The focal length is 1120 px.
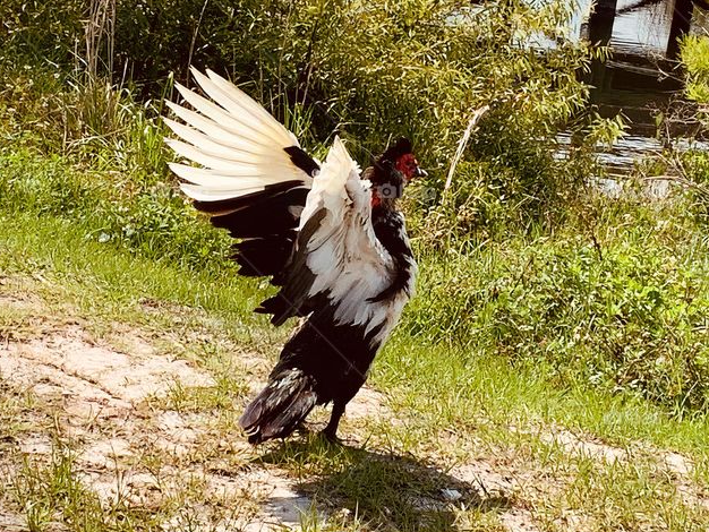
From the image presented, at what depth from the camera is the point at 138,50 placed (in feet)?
25.2

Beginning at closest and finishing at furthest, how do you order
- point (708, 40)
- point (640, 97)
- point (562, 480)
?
point (562, 480) < point (708, 40) < point (640, 97)

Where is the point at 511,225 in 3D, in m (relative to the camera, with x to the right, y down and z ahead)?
(1.01, -0.26, 7.20)

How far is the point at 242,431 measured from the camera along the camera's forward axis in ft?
13.2

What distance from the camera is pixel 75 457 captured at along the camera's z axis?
12.2 feet

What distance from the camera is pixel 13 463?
359 centimetres

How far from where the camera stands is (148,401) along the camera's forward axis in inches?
166

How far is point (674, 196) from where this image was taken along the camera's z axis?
7886mm

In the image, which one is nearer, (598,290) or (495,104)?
(598,290)

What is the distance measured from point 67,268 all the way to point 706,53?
5038 millimetres

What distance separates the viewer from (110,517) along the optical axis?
11.1 feet

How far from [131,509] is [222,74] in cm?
471

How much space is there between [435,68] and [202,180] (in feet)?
13.4

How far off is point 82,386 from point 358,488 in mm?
1176

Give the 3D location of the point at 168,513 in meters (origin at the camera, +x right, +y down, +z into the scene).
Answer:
(-0.57, 0.76, 3.45)

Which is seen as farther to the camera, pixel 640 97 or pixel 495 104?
pixel 640 97

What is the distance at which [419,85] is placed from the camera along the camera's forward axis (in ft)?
24.4

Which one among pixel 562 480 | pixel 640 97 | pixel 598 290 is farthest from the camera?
pixel 640 97

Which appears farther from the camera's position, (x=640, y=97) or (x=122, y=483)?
(x=640, y=97)

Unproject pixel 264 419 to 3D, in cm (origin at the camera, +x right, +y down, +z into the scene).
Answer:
(-31, 53, 384)

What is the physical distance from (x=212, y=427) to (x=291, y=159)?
1.11m

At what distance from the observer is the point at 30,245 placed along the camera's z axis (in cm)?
554

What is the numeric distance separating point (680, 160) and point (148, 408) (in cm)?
528
